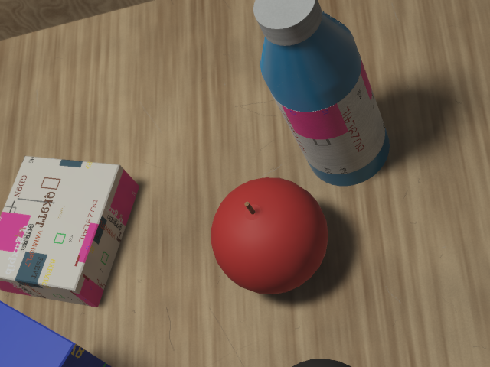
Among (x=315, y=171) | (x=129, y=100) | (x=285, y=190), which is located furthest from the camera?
(x=129, y=100)

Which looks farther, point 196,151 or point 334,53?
point 196,151

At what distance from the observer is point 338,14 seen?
57.2 centimetres

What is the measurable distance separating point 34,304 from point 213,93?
177mm

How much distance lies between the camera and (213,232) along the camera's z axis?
46.7 centimetres

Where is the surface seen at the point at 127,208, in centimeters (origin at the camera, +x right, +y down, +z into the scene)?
(-7.4, 1.6, 54.6)

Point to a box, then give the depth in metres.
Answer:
[63, 228], 0.523 metres

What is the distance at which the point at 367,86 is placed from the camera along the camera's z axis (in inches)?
18.00

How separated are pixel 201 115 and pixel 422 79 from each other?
14.3 cm

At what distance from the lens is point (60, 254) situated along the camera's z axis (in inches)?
20.27

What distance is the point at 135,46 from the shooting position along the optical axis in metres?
0.616

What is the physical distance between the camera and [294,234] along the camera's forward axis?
0.449 metres

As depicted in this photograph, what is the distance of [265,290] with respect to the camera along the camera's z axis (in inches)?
18.21

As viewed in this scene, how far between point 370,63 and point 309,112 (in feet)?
0.393

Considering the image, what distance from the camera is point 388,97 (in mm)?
530

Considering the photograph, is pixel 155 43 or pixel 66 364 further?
pixel 155 43

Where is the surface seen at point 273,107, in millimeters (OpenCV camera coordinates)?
(18, -48, 554)

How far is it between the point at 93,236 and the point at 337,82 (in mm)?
179
